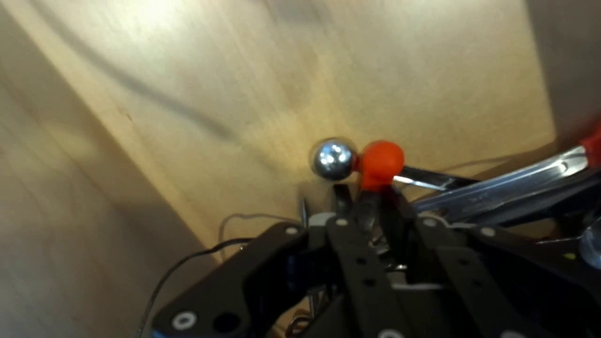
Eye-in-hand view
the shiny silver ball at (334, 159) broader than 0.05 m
No.
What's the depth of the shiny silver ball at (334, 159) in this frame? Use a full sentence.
The distance between the lens and the shiny silver ball at (334, 159) is 0.16 m.
